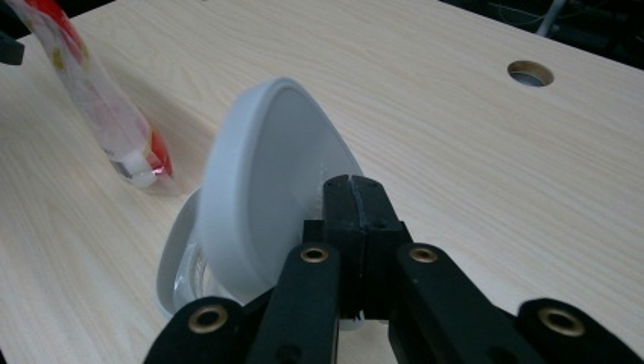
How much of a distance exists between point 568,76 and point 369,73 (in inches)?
8.79

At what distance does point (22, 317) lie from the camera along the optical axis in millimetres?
231

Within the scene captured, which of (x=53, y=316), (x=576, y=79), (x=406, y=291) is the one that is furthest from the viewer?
(x=576, y=79)

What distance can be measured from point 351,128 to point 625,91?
299mm

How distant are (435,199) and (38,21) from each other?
0.957ft

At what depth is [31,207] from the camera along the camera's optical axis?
28.5cm

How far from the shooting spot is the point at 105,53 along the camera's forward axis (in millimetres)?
419

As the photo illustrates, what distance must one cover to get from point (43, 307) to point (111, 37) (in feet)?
1.19

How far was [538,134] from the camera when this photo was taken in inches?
12.58

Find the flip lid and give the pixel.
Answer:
[265,188]

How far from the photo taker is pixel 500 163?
0.986ft

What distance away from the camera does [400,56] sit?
39.8 cm

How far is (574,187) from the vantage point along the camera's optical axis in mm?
283

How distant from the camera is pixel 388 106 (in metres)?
0.35

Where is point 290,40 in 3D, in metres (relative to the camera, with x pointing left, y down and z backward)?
(0.039, -0.183, -0.424)

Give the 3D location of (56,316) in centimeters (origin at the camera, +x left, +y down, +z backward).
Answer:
(18.6, 9.5, -23.1)

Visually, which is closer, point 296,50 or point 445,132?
point 445,132
